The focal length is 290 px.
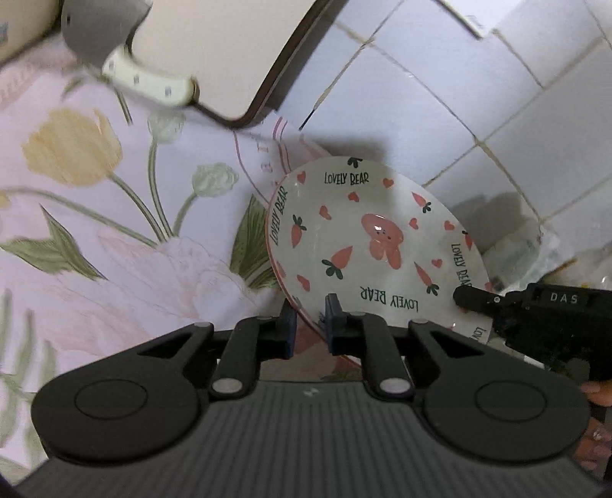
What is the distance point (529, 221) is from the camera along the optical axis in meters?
0.267

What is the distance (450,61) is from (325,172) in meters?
0.158

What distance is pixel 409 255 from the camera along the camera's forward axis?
0.232m

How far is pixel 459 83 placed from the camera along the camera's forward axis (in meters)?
0.209

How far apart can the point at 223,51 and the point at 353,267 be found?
8.32 inches

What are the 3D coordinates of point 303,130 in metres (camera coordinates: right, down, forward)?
(-0.007, -0.119, 0.303)

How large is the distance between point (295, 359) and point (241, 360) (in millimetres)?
132

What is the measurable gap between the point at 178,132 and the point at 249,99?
7.0cm

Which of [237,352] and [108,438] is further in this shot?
[237,352]

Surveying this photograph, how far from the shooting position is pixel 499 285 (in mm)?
308

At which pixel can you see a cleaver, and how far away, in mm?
(126, 53), 194 mm

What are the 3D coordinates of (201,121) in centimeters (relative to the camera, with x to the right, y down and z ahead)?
(-10.2, -10.8, 23.7)

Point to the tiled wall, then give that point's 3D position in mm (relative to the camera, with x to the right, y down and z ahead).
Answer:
[477,95], at (159, -134, 210)

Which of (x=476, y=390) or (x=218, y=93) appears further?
(x=218, y=93)

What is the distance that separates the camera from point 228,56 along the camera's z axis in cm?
20.1

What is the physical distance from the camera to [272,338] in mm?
95

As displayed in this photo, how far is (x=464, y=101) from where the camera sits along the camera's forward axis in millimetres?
221

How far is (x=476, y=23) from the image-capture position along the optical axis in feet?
0.515

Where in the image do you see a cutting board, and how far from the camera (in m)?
[214, 50], 0.199 m
